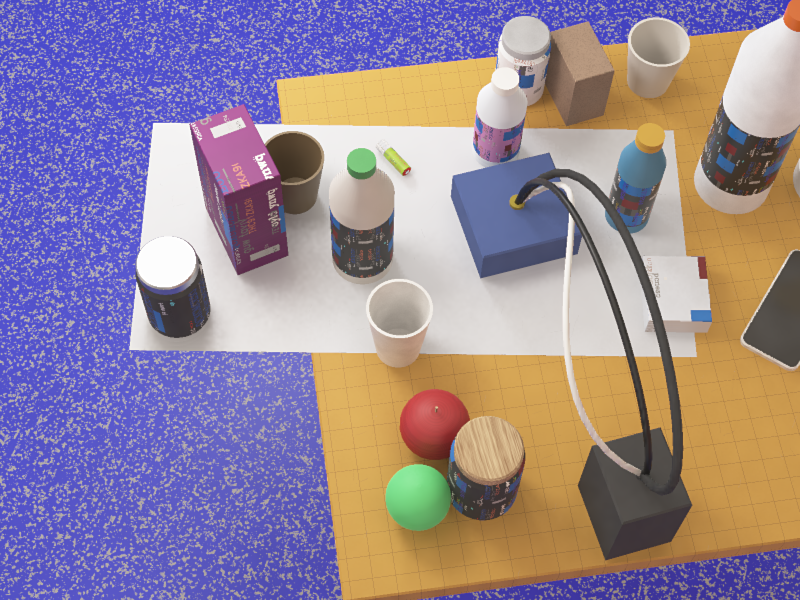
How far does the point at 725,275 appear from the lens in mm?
1603

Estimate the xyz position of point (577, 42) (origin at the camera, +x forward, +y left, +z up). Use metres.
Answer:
(1.643, -0.206, 0.299)

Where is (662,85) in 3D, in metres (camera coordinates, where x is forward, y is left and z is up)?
(1.691, -0.314, 0.256)

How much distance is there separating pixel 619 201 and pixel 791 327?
0.23m

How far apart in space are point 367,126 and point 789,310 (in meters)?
0.53

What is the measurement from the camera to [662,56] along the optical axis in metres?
1.72

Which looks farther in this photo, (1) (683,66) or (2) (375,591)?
(1) (683,66)

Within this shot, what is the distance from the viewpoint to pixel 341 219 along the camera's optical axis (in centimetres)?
148.0

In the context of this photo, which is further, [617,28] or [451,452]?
[617,28]

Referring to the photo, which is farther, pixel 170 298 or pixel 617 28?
pixel 617 28

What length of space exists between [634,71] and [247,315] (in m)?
0.54

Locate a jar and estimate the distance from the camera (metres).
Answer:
(526,53), 1.615 metres

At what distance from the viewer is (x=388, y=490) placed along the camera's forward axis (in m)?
1.43

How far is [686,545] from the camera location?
57.19 inches

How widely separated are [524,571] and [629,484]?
0.15m

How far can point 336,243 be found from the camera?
153.7 cm

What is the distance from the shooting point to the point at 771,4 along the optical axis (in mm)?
2697

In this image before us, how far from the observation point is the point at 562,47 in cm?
163.9
